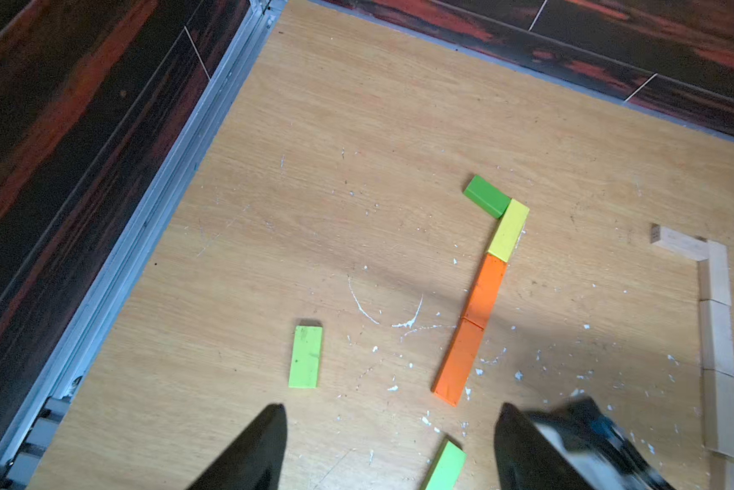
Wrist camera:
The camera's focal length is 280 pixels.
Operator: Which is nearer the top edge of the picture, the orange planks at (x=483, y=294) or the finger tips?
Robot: the orange planks at (x=483, y=294)
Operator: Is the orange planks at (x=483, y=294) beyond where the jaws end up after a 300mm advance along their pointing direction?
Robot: no
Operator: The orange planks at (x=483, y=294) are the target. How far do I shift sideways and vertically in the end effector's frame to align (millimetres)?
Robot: 127mm right, 114mm down
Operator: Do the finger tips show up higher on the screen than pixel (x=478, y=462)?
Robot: yes
